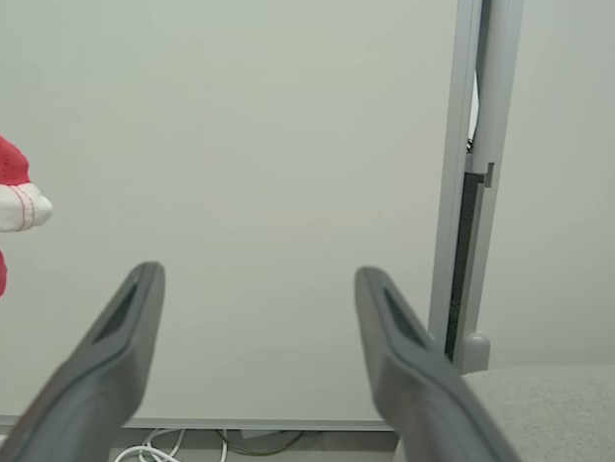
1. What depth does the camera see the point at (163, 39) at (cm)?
about 62.5 cm
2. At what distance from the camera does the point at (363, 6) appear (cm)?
about 62.5 cm
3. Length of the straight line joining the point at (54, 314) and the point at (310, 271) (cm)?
about 41.1 cm
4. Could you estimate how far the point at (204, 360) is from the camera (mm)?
about 764 mm
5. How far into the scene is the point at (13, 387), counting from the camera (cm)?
about 76.9 cm
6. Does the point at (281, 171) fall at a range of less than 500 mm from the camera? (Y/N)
N
